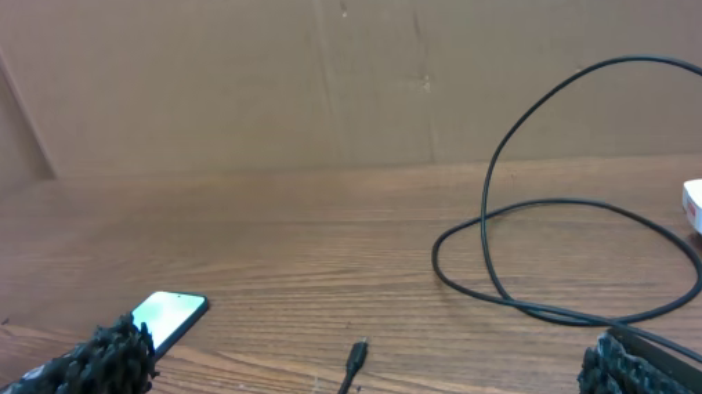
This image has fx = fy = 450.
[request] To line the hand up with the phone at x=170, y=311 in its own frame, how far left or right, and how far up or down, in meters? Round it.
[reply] Shift 0.20 m to the left and 0.22 m down.
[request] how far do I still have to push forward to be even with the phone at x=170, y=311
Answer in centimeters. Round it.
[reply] 27 cm.
